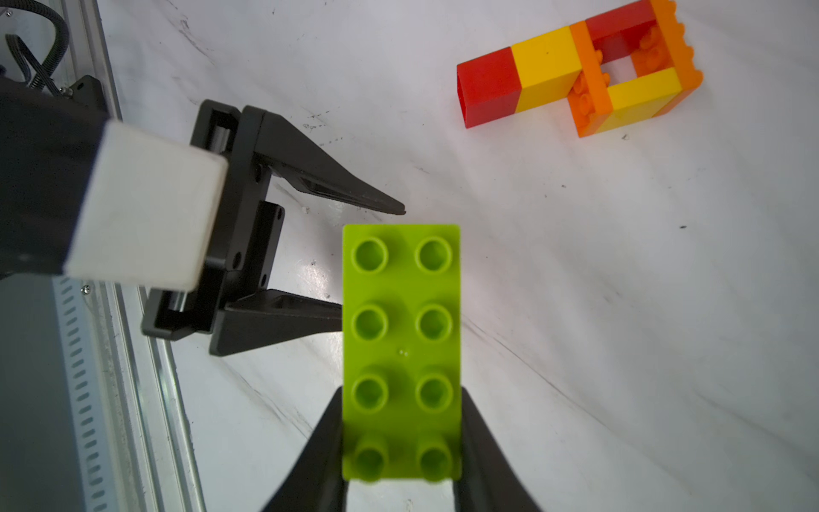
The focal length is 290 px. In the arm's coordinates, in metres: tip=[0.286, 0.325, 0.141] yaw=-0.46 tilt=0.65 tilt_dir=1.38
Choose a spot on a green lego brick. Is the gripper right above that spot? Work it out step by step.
Green lego brick: at (402, 262)
Where the gripper would land: (401, 408)
Error right in the image ≈ 0.005 m
Error up in the image ≈ 0.042 m
Image right, in the arm's axes = (cos(yaw), sin(yaw)) = (cos(-0.46), sin(-0.46)) = (0.896, -0.444)
Image up, in the arm's axes = (-sin(yaw), cos(yaw)) = (0.444, 0.896)
Move = error right × image right + error up × image up = 0.005 × (0.896, -0.444) + 0.042 × (0.444, 0.896) = (0.023, 0.035) m
Goal = tip + move = (0.286, 0.325) + (0.023, 0.035) = (0.309, 0.360) m
Distance to move = √(0.023² + 0.035²) = 0.042 m
Lined up (within 0.02 m)? 0.042 ≥ 0.02, so no
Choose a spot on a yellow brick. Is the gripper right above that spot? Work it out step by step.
Yellow brick: at (547, 59)
Where the gripper would land: (401, 408)
Error right in the image ≈ 0.082 m
Error up in the image ≈ 0.182 m
Image right, in the arm's axes = (cos(yaw), sin(yaw)) = (cos(-0.46), sin(-0.46)) = (0.896, -0.444)
Image up, in the arm's axes = (-sin(yaw), cos(yaw)) = (0.444, 0.896)
Move = error right × image right + error up × image up = 0.082 × (0.896, -0.444) + 0.182 × (0.444, 0.896) = (0.154, 0.127) m
Goal = tip + move = (0.286, 0.325) + (0.154, 0.127) = (0.440, 0.452) m
Distance to move = √(0.154² + 0.127²) = 0.200 m
Lined up (within 0.02 m)? 0.200 ≥ 0.02, so no
